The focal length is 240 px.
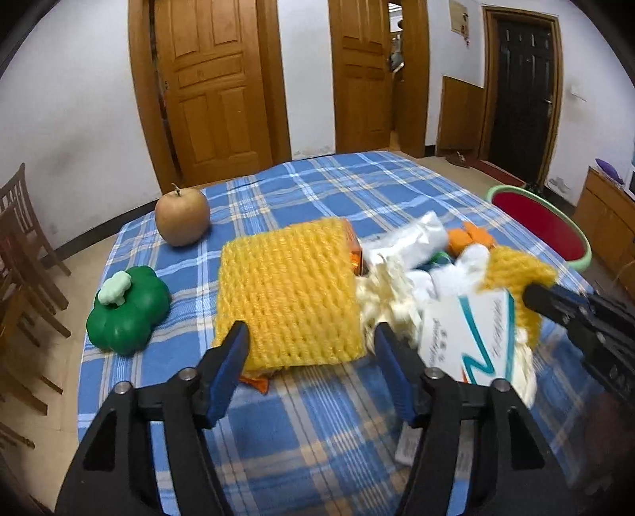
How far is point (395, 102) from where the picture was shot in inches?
81.45

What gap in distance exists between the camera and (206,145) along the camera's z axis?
1.631 meters

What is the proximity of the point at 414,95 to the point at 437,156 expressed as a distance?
2.295 feet

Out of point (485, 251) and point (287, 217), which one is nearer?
point (485, 251)

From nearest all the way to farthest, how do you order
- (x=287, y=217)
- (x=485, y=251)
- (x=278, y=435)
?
(x=278, y=435) < (x=485, y=251) < (x=287, y=217)

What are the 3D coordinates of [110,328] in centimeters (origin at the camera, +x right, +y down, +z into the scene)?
(-16.3, 5.3, 13.9)

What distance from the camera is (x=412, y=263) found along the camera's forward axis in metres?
0.171

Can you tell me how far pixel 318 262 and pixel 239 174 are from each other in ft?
6.412

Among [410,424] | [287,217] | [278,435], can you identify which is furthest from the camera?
[287,217]

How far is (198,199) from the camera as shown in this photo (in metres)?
0.241

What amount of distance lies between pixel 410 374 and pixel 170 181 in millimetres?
1888

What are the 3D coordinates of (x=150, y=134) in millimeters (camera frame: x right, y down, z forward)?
(-1074, -836, 1165)

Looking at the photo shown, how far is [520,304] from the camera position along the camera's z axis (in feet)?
0.355

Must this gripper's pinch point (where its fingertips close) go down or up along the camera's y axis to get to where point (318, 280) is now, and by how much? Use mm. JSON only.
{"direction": "up", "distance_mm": 26}

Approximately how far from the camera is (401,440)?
9.3cm

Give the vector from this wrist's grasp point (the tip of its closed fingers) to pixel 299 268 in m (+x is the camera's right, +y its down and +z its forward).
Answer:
(-0.007, -0.032, -0.003)

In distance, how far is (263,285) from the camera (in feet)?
0.416

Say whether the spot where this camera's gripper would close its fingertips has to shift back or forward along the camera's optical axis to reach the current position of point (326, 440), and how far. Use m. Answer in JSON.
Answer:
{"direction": "back", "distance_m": 0.022}

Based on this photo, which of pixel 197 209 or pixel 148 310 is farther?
pixel 197 209

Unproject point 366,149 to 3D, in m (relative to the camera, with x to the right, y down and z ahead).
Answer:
(0.506, -1.107, 2.175)

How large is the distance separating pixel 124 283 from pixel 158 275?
2.42 inches

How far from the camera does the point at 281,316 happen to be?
121mm

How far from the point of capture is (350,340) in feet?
0.383

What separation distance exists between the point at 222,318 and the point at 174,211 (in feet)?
0.522

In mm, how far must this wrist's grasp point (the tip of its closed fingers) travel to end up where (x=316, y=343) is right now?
15

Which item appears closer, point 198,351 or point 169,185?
point 198,351

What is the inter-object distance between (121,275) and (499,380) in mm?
257
